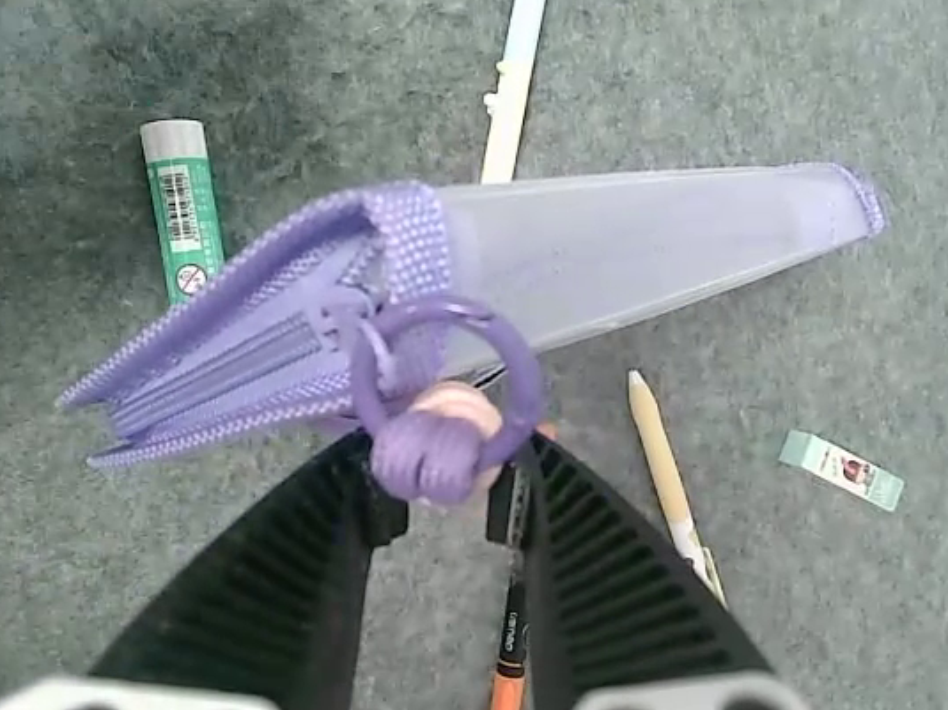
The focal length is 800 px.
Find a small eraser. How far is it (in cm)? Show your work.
Position in the image: (839, 470)
Edge pixels: (783, 441), (900, 496)
Apparent size = √((900 - 783)² + (496 - 441)²) = 129 px
Physical size ≈ 6.0 cm
Distance = focal length × physical size / apparent size = 800 × 6.0 / 129 = 37.2 cm
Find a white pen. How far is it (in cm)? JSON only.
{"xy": [521, 36], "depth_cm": 30.3}
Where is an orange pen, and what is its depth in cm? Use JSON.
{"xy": [507, 673], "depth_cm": 31.0}
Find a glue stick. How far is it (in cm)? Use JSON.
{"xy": [181, 202], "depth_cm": 25.7}
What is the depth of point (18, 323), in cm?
25.9
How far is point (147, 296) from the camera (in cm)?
27.2
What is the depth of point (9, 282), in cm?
25.8
